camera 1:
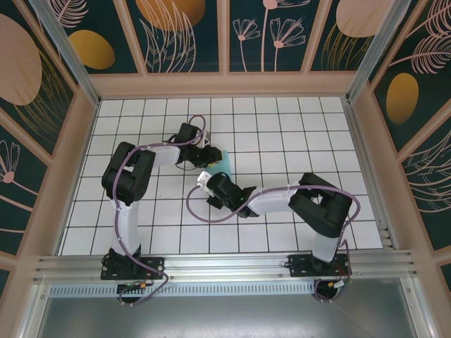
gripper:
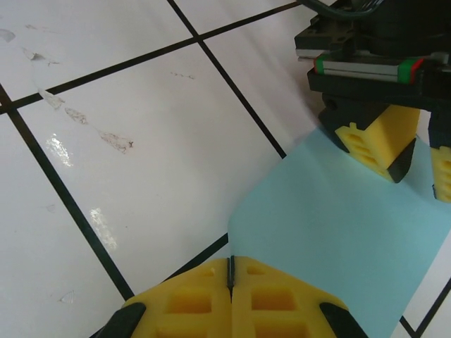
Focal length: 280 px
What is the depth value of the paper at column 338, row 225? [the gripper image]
About 14.7 centimetres.
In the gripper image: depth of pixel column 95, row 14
Maybe 14.4 centimetres.
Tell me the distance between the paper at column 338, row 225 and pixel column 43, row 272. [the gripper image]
It's about 13.5 centimetres.
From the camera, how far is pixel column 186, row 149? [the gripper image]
It's 13.6 centimetres away.
